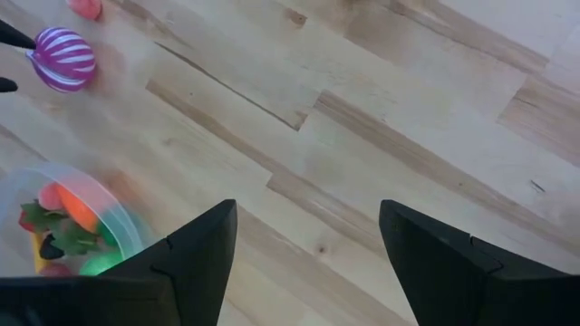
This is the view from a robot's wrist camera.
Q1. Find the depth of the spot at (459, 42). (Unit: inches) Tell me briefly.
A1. The spot at (459, 42) is at a depth of 9.0 inches.

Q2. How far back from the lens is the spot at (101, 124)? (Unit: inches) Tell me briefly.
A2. Relative to the camera, the spot at (101, 124) sits at a depth of 12.1 inches.

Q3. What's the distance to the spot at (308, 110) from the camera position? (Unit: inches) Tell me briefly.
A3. The depth of the spot at (308, 110) is 10.2 inches.

